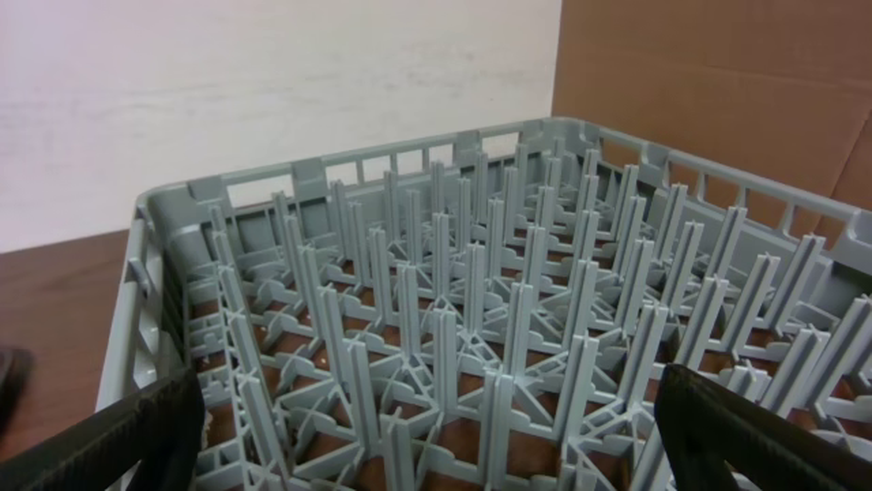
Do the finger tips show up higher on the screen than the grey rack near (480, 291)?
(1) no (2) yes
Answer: (1) no
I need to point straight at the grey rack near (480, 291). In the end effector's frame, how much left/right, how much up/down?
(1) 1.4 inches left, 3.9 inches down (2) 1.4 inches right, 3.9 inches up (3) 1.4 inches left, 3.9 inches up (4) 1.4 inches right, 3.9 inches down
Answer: (4) 1.4 inches right, 3.9 inches down
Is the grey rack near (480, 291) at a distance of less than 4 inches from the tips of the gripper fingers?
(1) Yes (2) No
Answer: (2) No
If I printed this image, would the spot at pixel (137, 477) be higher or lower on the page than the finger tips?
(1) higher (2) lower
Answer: (2) lower
